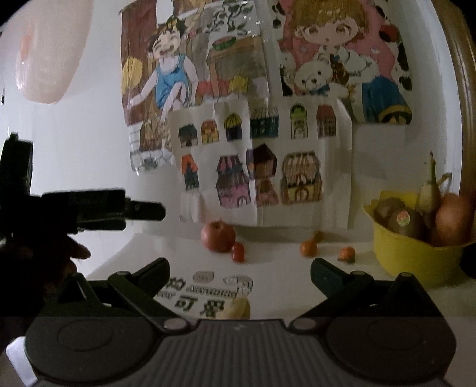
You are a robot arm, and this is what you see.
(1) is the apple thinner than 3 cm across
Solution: nope
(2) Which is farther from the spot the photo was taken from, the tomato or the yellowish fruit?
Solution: the tomato
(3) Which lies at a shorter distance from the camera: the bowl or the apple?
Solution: the bowl
